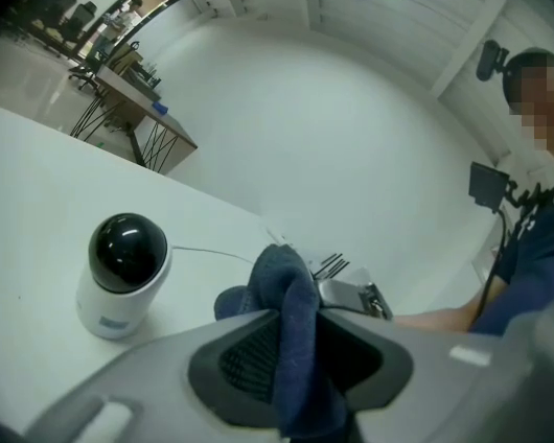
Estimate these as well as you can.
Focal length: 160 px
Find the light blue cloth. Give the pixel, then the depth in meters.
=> No light blue cloth in this image
